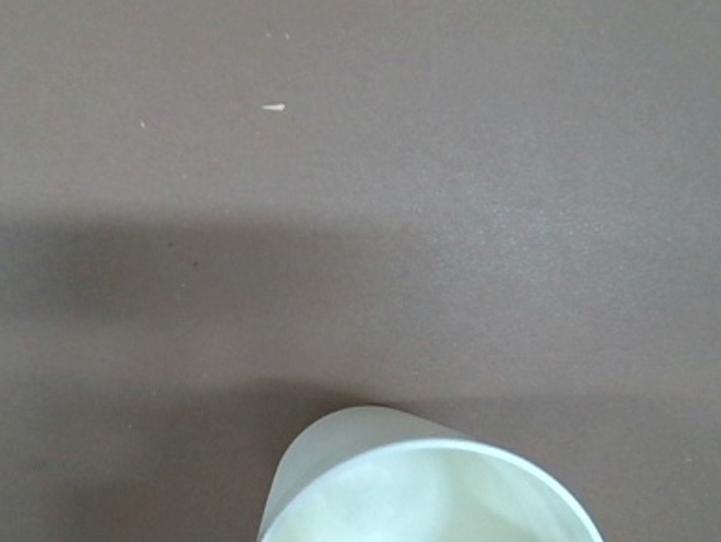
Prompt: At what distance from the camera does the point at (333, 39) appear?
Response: About 21.2 centimetres.

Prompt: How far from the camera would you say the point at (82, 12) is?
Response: About 20.8 centimetres.

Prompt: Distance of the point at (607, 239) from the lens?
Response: About 21.8 centimetres.

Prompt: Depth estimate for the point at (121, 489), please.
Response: About 21.2 centimetres.

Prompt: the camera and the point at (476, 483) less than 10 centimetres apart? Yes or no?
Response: No.

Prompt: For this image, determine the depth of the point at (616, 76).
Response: About 21.7 centimetres.

